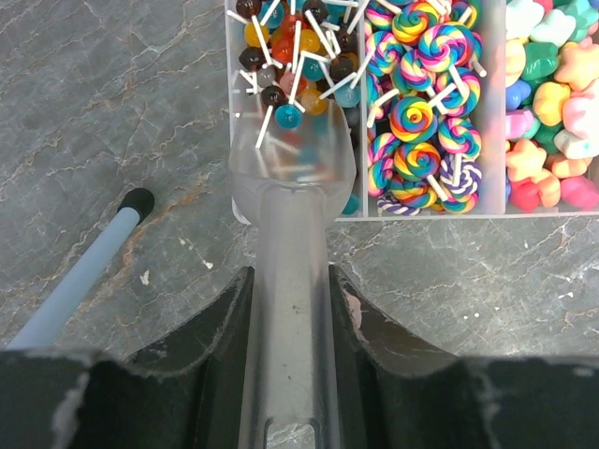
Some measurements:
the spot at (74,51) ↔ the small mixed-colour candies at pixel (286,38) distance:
16.6 cm
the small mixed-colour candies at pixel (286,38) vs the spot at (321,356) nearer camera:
the spot at (321,356)
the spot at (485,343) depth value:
26.9 cm
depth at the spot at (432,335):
27.1 cm
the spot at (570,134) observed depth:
22.5 cm
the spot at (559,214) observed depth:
25.3 cm
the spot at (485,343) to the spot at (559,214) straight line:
9.5 cm
